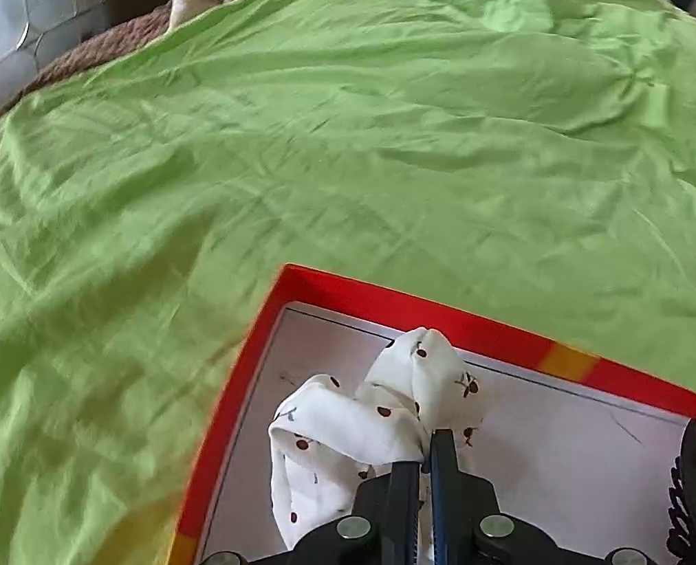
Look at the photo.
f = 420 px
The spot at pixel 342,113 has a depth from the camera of 297 mm.
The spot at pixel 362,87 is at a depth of 324 mm.
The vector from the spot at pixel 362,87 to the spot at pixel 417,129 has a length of 67 mm.
